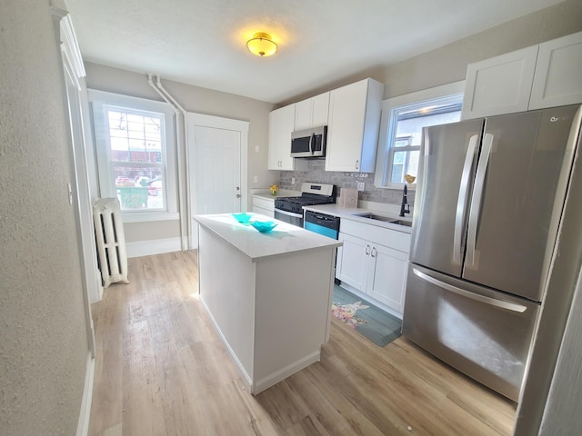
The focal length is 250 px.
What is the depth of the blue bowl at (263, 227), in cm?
182.3
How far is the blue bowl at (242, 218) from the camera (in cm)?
219.9
